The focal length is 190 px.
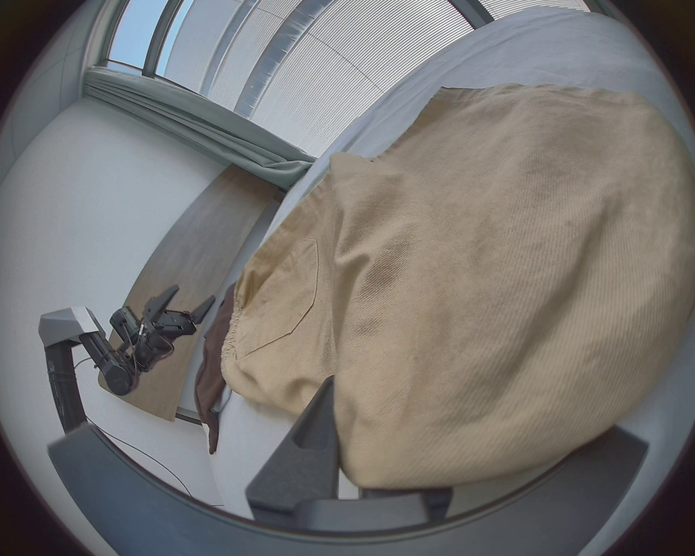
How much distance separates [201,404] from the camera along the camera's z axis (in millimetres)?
302

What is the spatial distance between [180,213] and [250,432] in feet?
3.809

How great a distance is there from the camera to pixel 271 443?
132 millimetres

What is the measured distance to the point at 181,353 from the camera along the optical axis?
0.609 m

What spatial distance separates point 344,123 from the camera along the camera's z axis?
932mm

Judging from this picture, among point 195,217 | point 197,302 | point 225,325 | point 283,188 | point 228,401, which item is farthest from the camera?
point 283,188

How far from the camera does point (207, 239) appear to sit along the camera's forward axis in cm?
84.6

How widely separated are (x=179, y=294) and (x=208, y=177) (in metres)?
0.784

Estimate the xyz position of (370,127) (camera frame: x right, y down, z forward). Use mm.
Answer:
(59, -369, 380)

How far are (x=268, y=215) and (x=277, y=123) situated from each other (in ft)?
1.946

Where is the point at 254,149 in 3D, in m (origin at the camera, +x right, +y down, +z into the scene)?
(-0.567, -0.795, 0.948)

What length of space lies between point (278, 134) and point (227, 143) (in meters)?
0.325

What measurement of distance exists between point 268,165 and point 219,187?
33.9 cm

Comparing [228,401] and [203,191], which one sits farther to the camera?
[203,191]

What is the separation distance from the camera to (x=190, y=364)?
635 mm

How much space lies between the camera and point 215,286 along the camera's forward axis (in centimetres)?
80.5

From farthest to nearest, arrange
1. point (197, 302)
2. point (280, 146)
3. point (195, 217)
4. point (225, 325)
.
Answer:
point (280, 146)
point (195, 217)
point (197, 302)
point (225, 325)

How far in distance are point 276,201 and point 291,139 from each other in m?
0.424

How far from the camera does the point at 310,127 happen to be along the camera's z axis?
3.114 ft

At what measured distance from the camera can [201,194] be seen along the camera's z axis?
2.897ft

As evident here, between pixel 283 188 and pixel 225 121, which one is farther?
pixel 283 188

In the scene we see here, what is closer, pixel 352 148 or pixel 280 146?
pixel 352 148

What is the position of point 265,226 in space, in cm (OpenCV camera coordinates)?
(-50.7, -32.8, 109.8)
